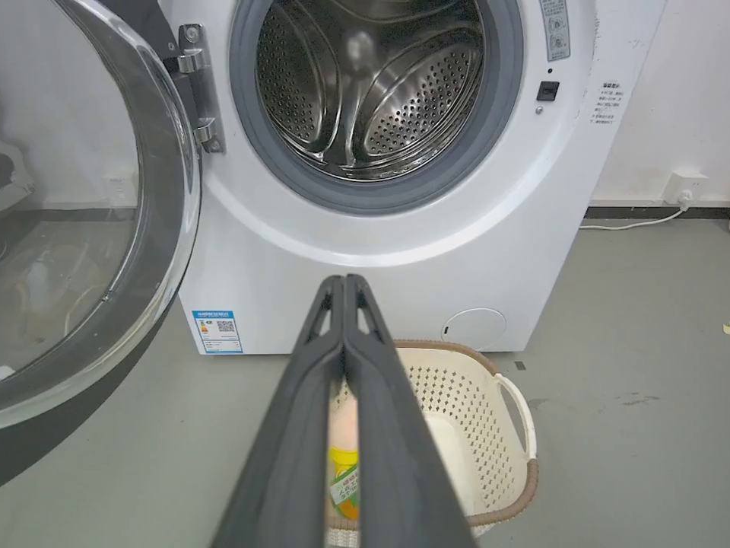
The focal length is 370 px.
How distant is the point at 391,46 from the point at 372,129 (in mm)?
167

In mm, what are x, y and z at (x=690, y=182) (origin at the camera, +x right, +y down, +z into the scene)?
(956, -270, 1078)

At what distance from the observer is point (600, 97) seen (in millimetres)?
429

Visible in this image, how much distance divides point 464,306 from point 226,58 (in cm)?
49.2

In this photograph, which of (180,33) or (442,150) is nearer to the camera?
(180,33)

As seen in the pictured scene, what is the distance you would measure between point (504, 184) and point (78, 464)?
757 millimetres

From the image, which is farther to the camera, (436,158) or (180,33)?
(436,158)

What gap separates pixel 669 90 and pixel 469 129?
0.857m

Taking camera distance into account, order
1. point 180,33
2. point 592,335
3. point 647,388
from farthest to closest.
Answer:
point 592,335
point 647,388
point 180,33

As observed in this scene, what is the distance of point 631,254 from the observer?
102.9 centimetres

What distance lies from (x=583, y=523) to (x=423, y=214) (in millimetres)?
483

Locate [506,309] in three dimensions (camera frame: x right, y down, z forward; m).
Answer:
(0.238, 0.060, 0.638)

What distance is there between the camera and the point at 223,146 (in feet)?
1.520

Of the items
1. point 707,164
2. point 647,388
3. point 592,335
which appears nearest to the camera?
point 647,388

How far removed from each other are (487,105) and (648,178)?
947mm

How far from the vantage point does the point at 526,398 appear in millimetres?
668

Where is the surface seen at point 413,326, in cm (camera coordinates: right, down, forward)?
(8.2, 9.3, 65.4)

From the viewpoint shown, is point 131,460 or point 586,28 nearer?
point 586,28

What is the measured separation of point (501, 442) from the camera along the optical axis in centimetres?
49.0

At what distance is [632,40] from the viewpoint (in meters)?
0.393

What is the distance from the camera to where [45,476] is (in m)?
0.531

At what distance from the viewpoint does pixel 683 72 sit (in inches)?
36.16

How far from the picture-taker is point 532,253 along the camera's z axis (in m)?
0.565
